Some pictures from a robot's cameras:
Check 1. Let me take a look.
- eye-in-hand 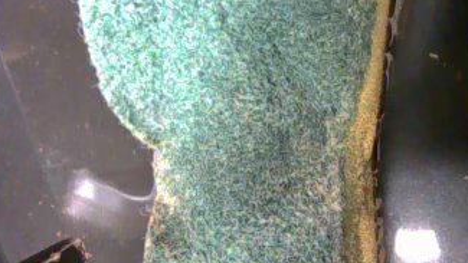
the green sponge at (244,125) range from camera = 9.5 cm
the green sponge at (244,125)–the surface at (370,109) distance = 2.6 cm
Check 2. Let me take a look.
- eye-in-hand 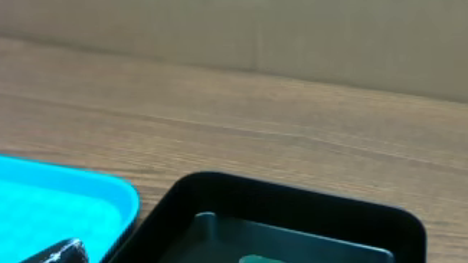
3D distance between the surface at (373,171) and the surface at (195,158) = 17.6 cm
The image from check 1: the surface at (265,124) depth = 9.4 cm
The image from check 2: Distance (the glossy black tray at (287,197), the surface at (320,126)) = 18.5 cm
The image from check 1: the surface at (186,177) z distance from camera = 10.1 cm
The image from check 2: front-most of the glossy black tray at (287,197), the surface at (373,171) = The glossy black tray at (287,197)
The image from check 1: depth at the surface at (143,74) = 9.9 cm
